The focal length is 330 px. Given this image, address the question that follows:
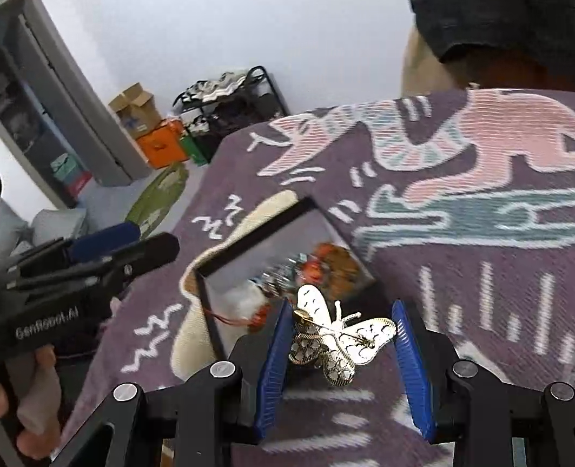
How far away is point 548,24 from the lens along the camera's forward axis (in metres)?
0.315

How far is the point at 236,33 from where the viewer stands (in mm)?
1599

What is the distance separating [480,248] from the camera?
0.744ft

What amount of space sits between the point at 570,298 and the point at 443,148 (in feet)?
0.678

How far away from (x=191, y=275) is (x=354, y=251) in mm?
204

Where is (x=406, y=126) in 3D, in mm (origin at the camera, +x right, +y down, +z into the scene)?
(133, -123, 348)

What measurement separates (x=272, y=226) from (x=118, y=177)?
2989mm

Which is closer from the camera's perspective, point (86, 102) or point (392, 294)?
point (392, 294)

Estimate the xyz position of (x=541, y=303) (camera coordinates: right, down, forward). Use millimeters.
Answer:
(171, 51, 176)

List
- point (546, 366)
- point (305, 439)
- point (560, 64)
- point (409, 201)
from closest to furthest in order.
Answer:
point (546, 366) → point (305, 439) → point (409, 201) → point (560, 64)

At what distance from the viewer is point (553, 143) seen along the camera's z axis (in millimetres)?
248

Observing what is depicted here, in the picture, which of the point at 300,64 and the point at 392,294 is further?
the point at 300,64

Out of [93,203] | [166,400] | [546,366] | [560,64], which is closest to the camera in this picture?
[166,400]

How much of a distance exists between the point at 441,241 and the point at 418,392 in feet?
0.668

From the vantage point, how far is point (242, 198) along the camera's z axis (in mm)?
407

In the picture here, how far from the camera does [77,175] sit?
3097 millimetres

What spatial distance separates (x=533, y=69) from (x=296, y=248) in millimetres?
498

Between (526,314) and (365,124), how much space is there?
28.2 cm

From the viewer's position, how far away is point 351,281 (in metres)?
0.219

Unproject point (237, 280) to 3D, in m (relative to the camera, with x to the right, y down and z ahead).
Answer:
(-0.043, 0.039, 0.278)

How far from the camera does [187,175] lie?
2.269 meters

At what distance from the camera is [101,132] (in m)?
2.391

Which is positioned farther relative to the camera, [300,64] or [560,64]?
[300,64]
